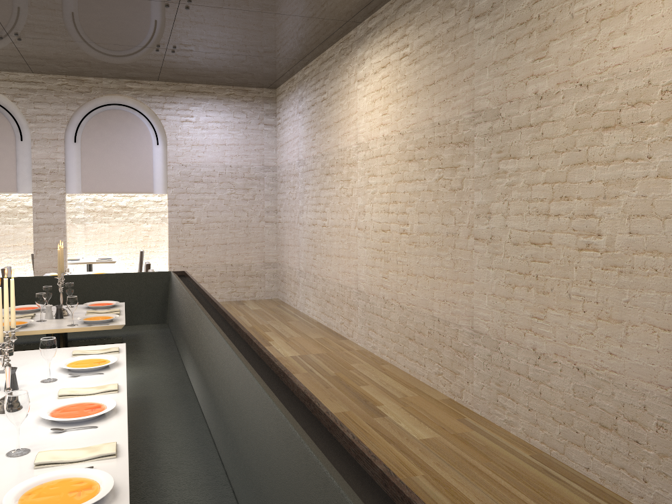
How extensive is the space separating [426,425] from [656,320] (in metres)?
2.00

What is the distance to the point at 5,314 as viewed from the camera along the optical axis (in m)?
2.72

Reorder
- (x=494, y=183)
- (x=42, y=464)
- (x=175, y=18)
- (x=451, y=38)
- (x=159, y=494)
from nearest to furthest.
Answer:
(x=42, y=464), (x=159, y=494), (x=494, y=183), (x=451, y=38), (x=175, y=18)

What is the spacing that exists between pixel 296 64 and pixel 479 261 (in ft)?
17.6

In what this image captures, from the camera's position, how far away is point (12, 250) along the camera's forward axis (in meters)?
10.9

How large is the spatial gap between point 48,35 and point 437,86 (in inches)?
201

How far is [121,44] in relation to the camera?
7799 millimetres

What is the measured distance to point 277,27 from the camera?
7.08 metres

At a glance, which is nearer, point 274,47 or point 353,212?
point 353,212

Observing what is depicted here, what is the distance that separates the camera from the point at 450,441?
4.32 m

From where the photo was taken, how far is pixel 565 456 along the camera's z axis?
12.9 ft

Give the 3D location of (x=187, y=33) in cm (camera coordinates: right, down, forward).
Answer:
(-185, -272, 730)

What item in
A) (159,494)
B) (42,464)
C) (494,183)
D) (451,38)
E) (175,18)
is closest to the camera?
(42,464)

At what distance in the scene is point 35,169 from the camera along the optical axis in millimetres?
9570

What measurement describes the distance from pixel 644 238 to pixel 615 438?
1.19m

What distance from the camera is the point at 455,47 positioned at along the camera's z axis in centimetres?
501

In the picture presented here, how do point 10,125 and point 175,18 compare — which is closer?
point 175,18

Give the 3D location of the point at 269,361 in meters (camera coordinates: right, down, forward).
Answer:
(-0.31, 0.51, 2.82)

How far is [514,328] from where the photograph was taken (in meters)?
4.40

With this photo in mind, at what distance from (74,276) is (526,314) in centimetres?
446

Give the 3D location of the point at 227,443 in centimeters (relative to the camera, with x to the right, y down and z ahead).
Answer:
(-51, 90, 285)

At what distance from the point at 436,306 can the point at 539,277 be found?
1483 mm

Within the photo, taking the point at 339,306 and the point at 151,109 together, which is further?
the point at 151,109
